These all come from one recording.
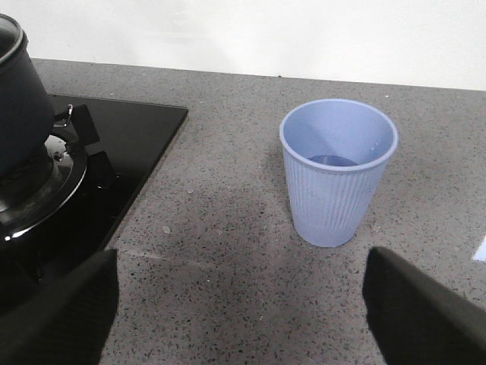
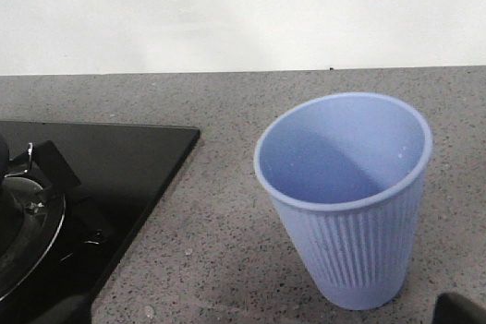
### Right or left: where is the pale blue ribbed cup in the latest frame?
Right

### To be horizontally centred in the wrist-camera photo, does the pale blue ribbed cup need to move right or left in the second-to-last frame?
Left

